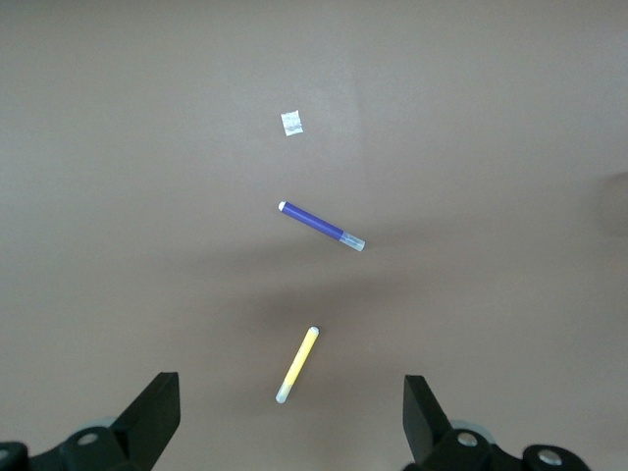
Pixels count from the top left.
<question>Position of the small white scrap w.r.t. the fingertips, camera axes x right, y down, z forward, in m.</question>
<answer>(-0.025, -0.221, 0.349)</answer>
